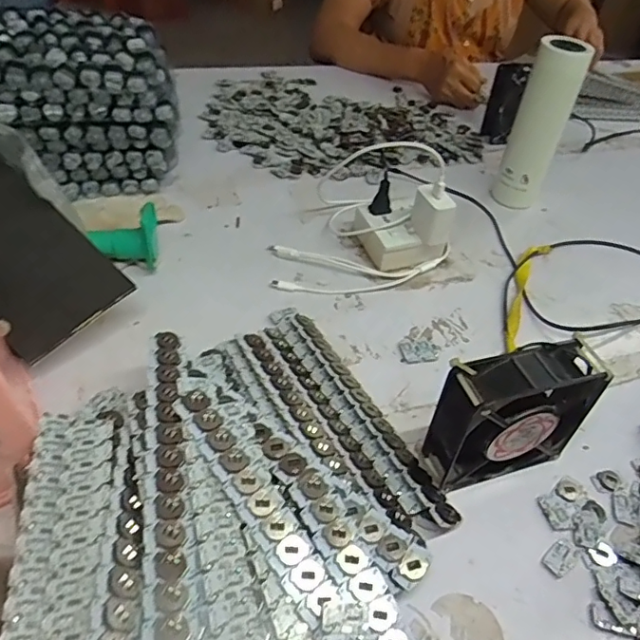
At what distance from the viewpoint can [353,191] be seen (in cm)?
76.6

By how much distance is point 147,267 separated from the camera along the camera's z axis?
1.941 ft

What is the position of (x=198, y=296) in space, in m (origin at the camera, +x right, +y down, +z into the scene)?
(-0.130, -0.025, 0.580)

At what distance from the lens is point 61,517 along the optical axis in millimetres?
340

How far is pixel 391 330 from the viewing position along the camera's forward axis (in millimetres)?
554

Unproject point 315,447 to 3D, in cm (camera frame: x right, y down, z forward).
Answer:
(-0.3, 10.1, 41.8)

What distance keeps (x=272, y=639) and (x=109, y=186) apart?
56.1 centimetres

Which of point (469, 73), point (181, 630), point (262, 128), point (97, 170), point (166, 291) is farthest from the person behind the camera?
point (469, 73)

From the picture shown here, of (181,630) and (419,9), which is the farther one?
(419,9)

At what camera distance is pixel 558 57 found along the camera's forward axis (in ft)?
2.03

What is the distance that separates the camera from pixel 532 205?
2.402 ft

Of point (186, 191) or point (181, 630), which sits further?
point (186, 191)

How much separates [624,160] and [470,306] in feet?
1.79

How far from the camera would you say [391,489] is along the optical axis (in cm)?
41.7

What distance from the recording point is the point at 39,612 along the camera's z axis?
0.30 meters

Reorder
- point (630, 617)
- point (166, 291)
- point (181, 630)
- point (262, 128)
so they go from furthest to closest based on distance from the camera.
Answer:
1. point (262, 128)
2. point (166, 291)
3. point (630, 617)
4. point (181, 630)

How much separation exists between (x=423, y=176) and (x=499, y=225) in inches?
5.69

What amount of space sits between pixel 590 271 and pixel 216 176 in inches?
20.21

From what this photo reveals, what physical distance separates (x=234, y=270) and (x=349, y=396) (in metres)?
0.23

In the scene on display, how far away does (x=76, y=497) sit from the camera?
350 mm

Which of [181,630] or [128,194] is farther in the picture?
[128,194]

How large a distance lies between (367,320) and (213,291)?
6.85 inches

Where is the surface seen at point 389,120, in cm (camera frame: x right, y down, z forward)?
(12.1, -34.3, 89.5)
